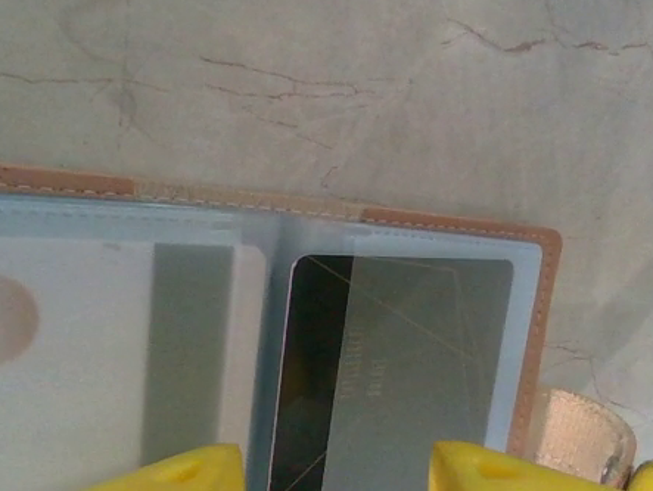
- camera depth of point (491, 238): 127 millimetres.
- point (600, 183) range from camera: 153 millimetres.
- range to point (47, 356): 82 millimetres.
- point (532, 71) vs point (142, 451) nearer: Point (142, 451).
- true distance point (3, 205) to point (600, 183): 139 millimetres.
